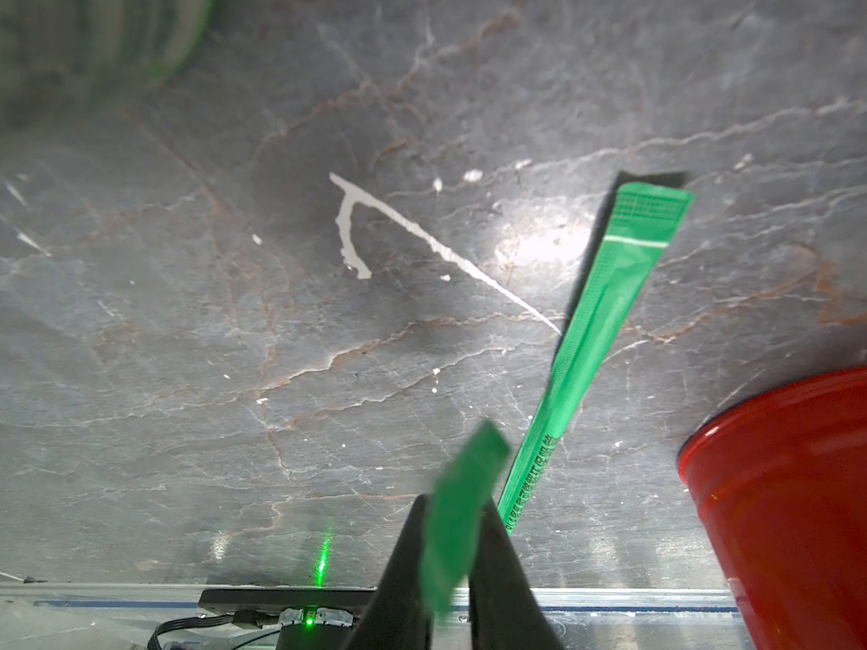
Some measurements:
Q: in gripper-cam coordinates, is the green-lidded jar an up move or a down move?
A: Up.
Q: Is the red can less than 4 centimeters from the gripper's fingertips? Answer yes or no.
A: No.
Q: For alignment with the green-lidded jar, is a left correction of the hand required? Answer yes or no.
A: Yes.
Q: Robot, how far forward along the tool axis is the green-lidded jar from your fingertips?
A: 0.8 centimeters.
